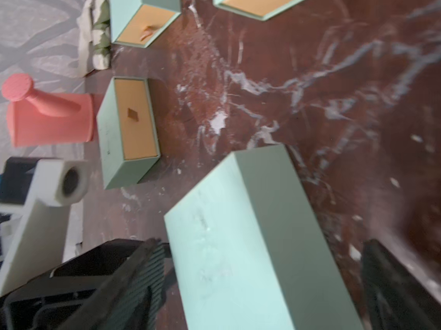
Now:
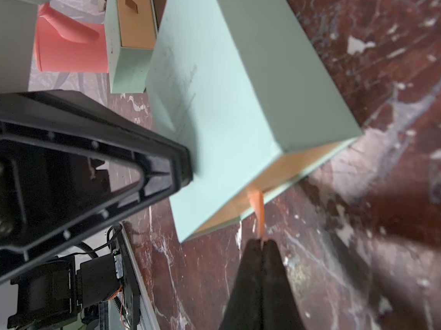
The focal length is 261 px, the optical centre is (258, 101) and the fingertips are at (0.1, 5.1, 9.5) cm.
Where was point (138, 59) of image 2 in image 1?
[139, 166]
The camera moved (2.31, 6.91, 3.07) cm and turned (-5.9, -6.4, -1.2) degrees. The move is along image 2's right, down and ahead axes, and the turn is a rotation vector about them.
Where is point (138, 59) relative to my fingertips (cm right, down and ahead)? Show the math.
In image 1: (139, 166)
Lens distortion: small, but non-square pixels can throw off triangulation
Depth by eye ≈ 25.5 cm
Right of the camera ≈ -11.8 cm
Down from the camera ≈ -3.9 cm
Offset = (right, down, depth) - fingertips = (-11.8, -3.9, 25.5) - (0.1, 5.1, 9.5) = (-11.9, -9.0, 16.0) cm
Would the fingertips close on that exact spot? no
